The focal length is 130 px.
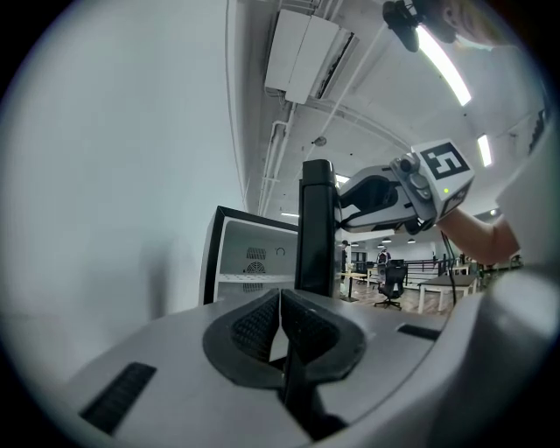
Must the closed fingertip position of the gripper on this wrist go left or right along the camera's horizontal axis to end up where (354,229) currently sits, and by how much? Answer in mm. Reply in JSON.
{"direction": "right", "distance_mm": 91}

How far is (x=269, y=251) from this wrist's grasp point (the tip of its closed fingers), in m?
0.448

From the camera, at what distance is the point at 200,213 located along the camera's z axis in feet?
2.454

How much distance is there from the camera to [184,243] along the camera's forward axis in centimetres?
57.0

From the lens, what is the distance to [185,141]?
442 mm

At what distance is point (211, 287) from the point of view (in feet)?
0.859

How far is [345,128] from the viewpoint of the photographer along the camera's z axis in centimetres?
224.2

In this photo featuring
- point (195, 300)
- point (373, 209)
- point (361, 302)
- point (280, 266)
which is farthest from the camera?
point (361, 302)

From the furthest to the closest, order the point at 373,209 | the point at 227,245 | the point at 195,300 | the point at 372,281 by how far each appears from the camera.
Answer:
the point at 372,281 > the point at 195,300 > the point at 227,245 > the point at 373,209

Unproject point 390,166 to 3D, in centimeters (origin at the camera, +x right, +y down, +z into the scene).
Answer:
(16.7, -8.7, 15.5)

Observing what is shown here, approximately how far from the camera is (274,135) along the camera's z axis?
1.816m

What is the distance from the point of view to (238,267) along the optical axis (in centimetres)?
48.7

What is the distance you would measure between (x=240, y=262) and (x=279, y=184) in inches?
181.73

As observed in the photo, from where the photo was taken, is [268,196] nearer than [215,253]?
No

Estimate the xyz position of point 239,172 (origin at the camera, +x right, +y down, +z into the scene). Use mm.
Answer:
(-564, -720, 1735)

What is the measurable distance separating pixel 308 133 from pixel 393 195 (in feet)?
10.260

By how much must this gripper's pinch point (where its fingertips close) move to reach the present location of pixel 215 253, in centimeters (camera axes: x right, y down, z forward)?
(-15.3, 1.3, 17.0)

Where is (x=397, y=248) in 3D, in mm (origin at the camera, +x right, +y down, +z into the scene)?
(4952, 1041, 4420)

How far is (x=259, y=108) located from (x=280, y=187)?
11.103 feet

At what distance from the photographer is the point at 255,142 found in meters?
2.619

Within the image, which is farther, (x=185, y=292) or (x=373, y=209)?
(x=185, y=292)

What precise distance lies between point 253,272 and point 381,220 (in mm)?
478

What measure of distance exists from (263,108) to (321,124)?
3.907 ft

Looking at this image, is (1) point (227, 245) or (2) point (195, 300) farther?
(2) point (195, 300)

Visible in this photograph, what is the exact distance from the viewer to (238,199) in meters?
2.122

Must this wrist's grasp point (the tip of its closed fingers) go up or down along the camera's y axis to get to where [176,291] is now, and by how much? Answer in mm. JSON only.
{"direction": "down", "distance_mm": 262}

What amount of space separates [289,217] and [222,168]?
431.7 cm
